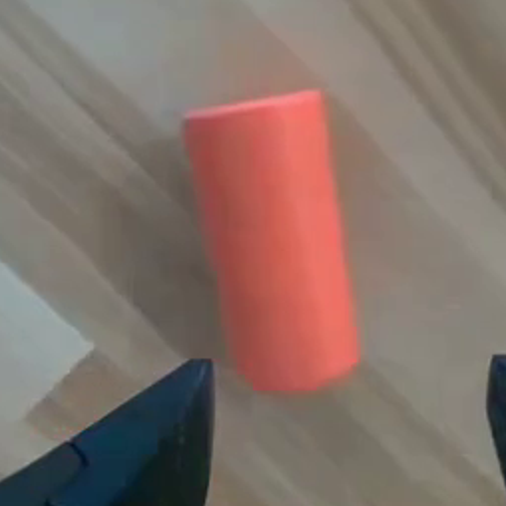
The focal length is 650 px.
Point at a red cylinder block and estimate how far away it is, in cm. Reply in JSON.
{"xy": [269, 242], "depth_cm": 13.6}
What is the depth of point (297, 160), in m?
0.132
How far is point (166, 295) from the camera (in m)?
0.165
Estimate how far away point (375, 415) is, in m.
0.171
